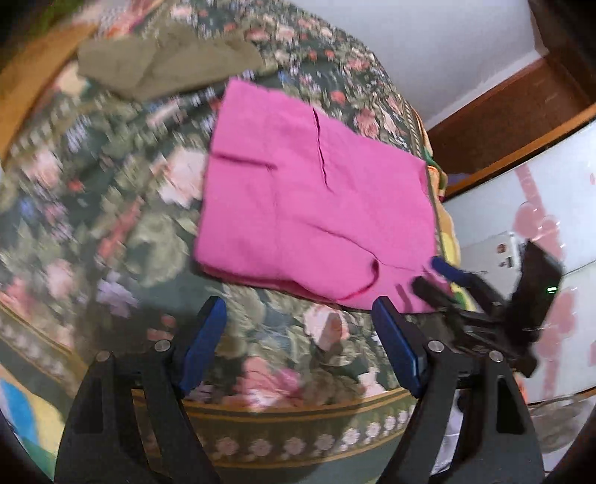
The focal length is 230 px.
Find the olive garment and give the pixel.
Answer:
[164,63]

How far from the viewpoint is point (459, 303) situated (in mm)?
155

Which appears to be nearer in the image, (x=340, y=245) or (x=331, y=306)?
(x=331, y=306)

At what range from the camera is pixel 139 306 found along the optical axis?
0.099m

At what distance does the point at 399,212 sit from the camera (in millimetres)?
284

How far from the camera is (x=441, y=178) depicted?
0.492 m

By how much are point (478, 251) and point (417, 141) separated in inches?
30.87

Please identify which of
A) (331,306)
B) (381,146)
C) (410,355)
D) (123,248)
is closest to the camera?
(410,355)

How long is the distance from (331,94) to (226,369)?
0.366 meters

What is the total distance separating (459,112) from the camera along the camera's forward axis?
160.2 cm

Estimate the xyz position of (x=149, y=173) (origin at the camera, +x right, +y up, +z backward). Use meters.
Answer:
(-0.134, 0.060, -0.168)

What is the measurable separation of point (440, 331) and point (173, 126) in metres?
0.385

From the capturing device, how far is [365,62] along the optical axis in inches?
17.28

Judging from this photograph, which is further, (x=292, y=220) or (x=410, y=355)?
(x=292, y=220)

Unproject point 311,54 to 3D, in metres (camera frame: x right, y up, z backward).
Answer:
(0.019, 0.296, -0.276)

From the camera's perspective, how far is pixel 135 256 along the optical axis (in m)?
0.109

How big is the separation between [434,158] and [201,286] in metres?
2.456

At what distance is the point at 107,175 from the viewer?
170 millimetres
